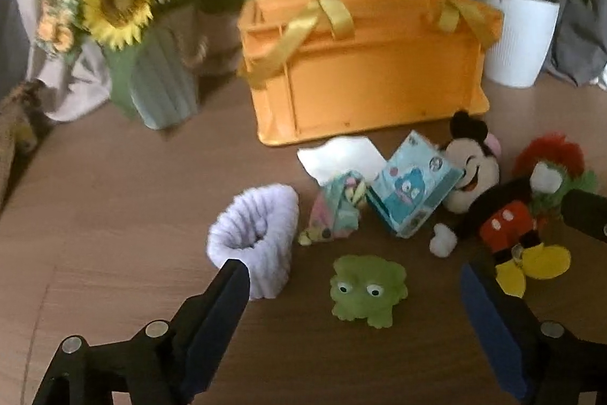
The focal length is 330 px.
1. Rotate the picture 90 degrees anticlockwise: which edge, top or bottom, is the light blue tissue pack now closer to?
Top
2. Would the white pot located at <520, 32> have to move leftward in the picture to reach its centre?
Yes
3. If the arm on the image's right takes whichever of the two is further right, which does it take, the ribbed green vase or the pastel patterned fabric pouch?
The pastel patterned fabric pouch
